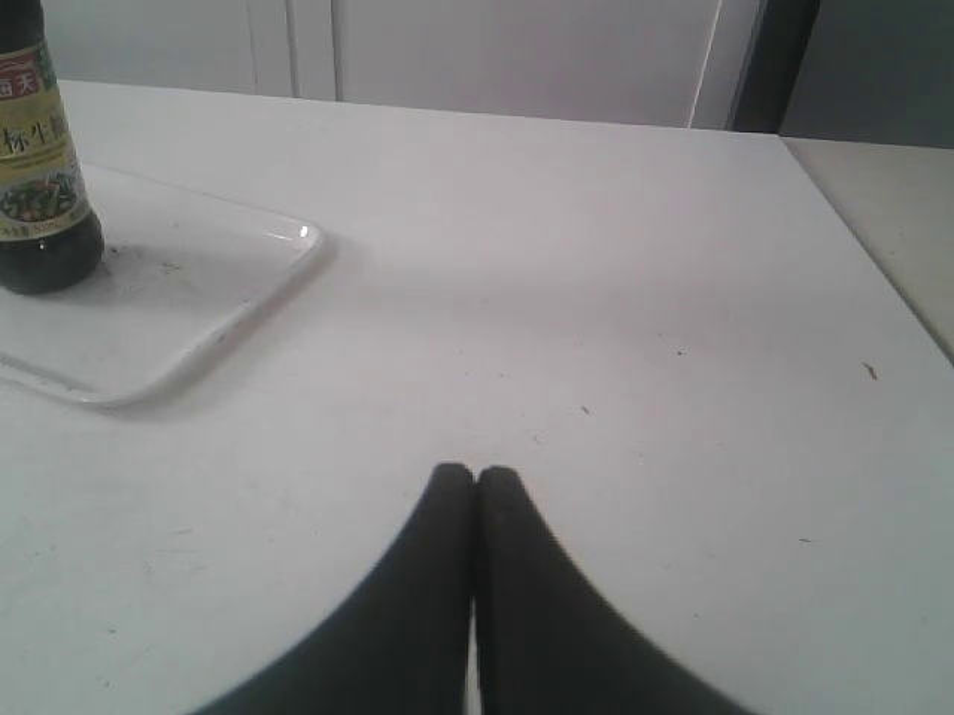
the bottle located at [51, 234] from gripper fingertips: 36.3 cm
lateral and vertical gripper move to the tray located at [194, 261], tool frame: left 16.6 cm, then down 4.7 cm
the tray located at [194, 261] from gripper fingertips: 37.7 cm
